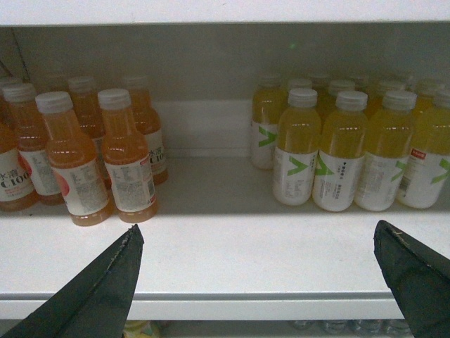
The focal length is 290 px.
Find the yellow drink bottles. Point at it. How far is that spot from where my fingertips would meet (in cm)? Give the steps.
Where the fingertips would meet: pixel (255, 239), depth ≈ 10.0 cm
Yellow drink bottles: pixel (337, 148), depth ≈ 39.8 cm
Forward = object depth − fingertip depth = 39.8 − 10.0 = 29.8 cm
Right of the fingertips ≈ 14.1 cm
Down from the fingertips ≈ -6.0 cm
Distance = √(forward² + right² + down²) = √(29.8² + 14.1² + (-6.0)²) = 33.5 cm
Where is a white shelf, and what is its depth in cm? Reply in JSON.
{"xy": [232, 254], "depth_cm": 37.5}
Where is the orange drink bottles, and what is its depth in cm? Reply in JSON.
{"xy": [92, 155], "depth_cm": 39.6}
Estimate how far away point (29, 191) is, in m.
0.461
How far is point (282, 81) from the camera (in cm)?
52.9
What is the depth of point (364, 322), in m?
0.558
